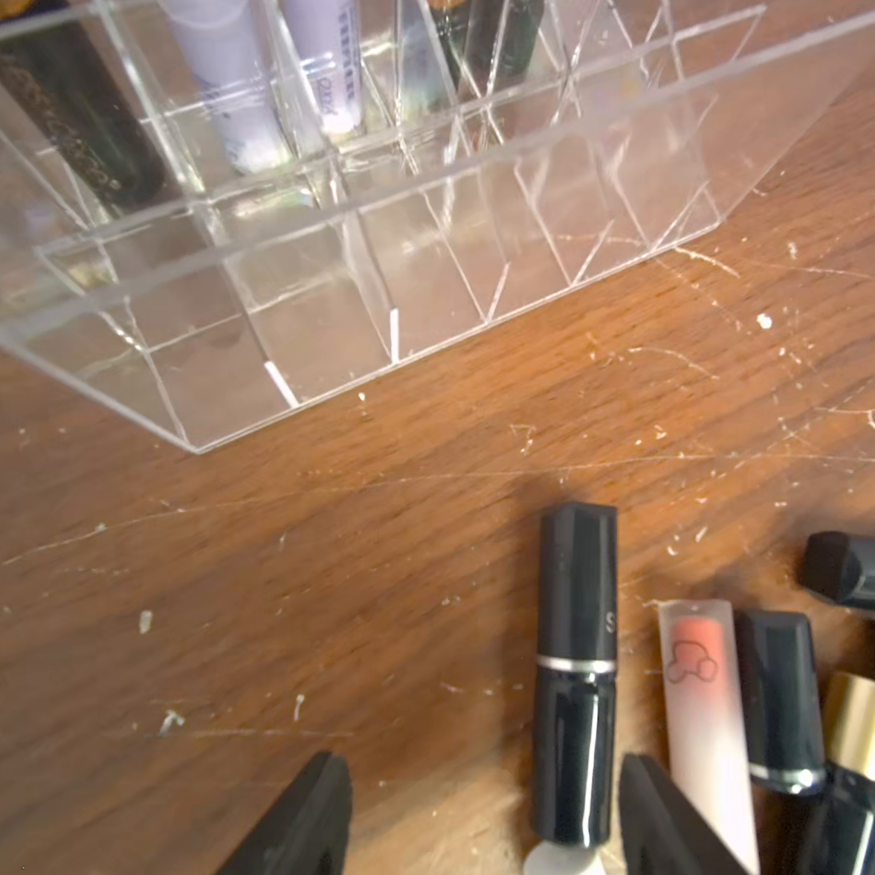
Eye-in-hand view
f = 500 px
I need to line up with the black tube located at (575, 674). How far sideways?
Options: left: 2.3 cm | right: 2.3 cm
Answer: right: 2.3 cm
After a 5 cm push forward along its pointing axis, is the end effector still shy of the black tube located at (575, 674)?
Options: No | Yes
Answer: No
